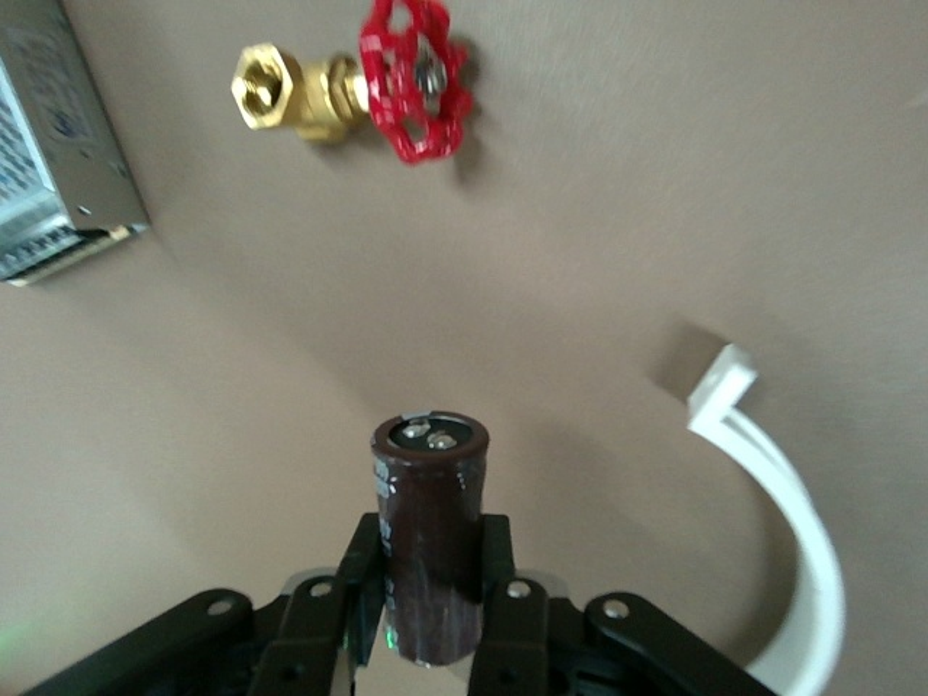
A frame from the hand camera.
1. How wide does the hand have to open to take the dark brown capacitor? Tell me briefly.
Edge to edge, the dark brown capacitor spans 2.4 cm.
2. How far apart are the red-handled brass valve at pixel (x=413, y=80) and the dark brown capacitor at pixel (x=429, y=538) in real space, point to point? Use a full sentence.
The distance of the red-handled brass valve from the dark brown capacitor is about 13.0 cm.
3. What's your best estimate of how long the dark brown capacitor is? Use a full sentence.
The physical length of the dark brown capacitor comes to roughly 6.4 cm.
4. Quick one: depth of the red-handled brass valve? Use a full sentence.
The camera is separated from the red-handled brass valve by 16.7 cm.
